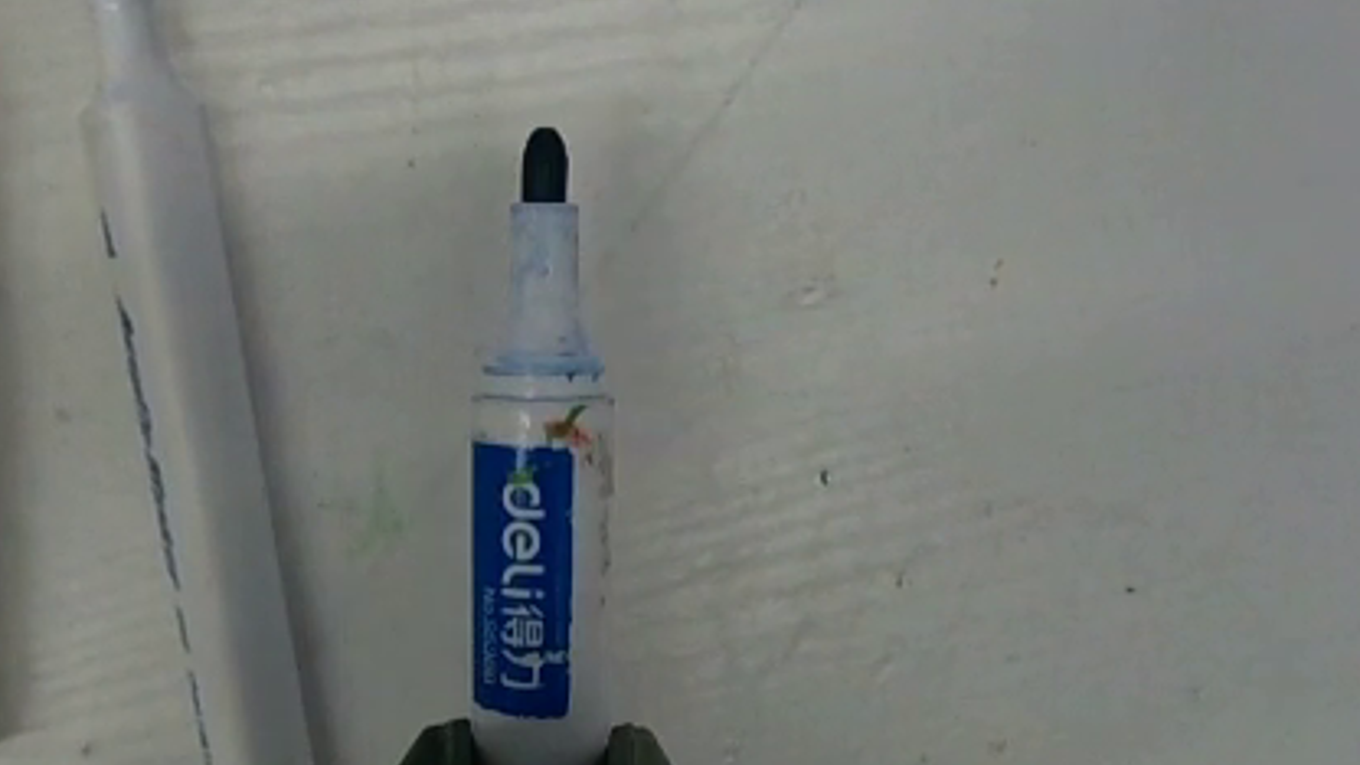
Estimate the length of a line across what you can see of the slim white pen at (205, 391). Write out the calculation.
Physical span ≈ 1.2 cm
Endpoints: (139, 403), (246, 384)
Apparent span = √((246 - 139)² + (403 - 384)²) = 109 px
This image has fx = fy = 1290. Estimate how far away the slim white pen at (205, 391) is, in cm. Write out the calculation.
Depth = focal length · physical span / apparent span = 1290 · 1.2 / 109 = 14.2 cm
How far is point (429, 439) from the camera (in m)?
0.153
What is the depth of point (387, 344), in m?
0.150
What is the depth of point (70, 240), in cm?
14.4
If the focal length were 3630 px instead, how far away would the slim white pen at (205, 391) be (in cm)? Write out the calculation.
Depth = focal length · physical span / apparent span = 3630 · 1.2 / 109 = 40.0 cm
